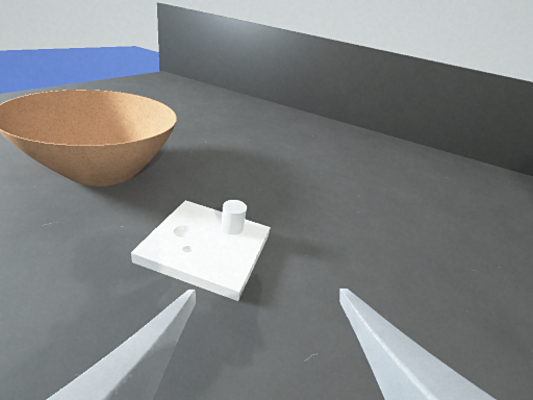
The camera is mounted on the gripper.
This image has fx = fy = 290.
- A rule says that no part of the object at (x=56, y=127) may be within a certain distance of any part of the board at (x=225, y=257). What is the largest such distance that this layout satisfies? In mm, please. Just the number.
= 61
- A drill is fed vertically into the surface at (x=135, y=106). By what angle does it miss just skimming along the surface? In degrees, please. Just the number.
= 26
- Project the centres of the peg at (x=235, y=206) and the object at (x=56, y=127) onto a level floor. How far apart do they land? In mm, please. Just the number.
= 185
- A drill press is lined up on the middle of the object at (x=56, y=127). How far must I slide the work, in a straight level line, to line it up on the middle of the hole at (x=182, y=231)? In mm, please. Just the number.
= 158
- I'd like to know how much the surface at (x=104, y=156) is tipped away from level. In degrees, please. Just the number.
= 63
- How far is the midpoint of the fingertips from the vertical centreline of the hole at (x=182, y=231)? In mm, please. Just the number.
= 130
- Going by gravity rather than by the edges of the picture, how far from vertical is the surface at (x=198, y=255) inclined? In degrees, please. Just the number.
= 90
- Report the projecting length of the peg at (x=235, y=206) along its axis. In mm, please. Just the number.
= 25
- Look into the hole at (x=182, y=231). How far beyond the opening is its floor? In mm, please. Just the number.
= 5
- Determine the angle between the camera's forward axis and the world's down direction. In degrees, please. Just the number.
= 57
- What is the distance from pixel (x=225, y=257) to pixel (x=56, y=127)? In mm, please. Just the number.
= 269
